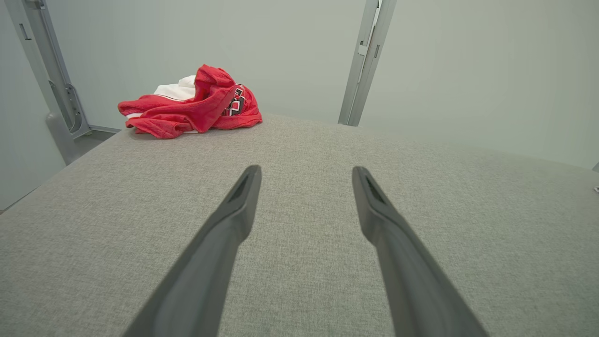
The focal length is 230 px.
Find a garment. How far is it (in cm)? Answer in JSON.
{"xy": [167, 113], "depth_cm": 33.8}
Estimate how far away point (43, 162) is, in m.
0.57
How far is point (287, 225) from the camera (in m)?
0.23
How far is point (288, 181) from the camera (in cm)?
28.4
